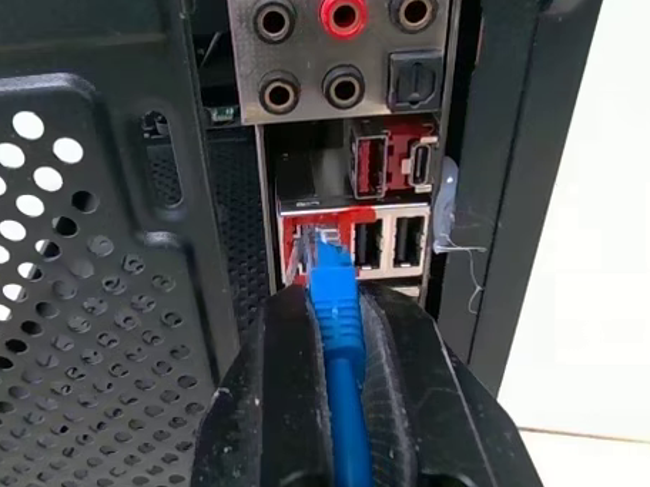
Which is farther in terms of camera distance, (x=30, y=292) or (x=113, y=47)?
(x=30, y=292)

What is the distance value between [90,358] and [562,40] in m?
0.12

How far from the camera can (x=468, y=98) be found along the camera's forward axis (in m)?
0.11

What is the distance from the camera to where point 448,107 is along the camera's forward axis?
4.47 inches

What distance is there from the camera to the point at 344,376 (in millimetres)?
80

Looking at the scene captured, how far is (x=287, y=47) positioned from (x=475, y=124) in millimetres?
40

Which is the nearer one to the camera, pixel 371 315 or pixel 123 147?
pixel 371 315

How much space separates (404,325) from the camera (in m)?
0.07

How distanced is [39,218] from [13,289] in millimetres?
21

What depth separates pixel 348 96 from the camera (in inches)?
4.27

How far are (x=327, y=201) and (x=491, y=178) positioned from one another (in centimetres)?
3.5

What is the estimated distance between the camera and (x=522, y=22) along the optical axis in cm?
10.3

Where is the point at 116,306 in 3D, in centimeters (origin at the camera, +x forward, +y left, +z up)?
(12.5, 4.8, -1.5)

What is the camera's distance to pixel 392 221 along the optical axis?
0.12 m

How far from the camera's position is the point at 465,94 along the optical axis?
0.11 m

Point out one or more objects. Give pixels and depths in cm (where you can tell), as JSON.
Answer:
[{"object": "blue ethernet cable", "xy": [341, 392]}, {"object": "port", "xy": [314, 238], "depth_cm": 11.9}]

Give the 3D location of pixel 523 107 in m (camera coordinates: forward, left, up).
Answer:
(0.113, -0.038, 0.026)

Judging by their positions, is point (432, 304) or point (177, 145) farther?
point (432, 304)
